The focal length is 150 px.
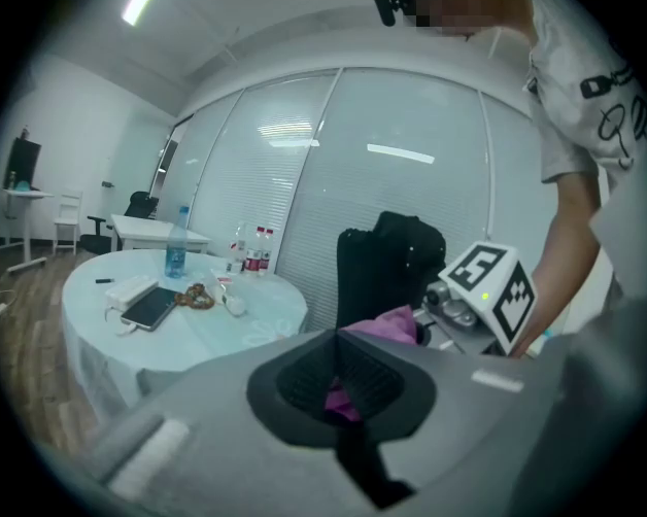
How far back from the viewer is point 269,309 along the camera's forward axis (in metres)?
0.432

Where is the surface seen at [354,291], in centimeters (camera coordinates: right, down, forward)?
(11.8, 12.7, 57.4)

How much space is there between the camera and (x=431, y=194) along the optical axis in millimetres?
685

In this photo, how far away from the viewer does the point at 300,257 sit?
0.892 metres

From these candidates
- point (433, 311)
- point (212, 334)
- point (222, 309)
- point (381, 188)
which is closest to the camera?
point (433, 311)

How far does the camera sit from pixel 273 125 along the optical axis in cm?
95.3

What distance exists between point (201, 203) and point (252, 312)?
1366 millimetres

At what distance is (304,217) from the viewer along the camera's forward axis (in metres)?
0.882

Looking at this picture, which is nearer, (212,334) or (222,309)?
(212,334)

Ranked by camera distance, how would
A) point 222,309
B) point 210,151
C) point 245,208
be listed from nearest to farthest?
point 222,309
point 245,208
point 210,151

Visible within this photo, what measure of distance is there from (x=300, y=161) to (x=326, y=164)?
0.582 feet

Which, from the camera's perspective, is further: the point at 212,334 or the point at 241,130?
the point at 241,130

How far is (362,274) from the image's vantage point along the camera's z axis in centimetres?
58.4

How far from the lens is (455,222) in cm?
65.4

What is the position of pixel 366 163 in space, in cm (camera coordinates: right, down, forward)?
(23.9, -53.9, 77.6)

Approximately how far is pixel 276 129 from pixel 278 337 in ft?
4.369

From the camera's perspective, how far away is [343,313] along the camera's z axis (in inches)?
22.08

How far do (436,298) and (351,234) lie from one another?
490 mm

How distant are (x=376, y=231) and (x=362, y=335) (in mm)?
534

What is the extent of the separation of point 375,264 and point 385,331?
470 mm

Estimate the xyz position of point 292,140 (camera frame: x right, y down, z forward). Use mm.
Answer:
(-221, -808, 903)

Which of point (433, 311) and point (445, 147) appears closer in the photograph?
point (433, 311)

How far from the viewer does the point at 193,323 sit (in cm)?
25.8
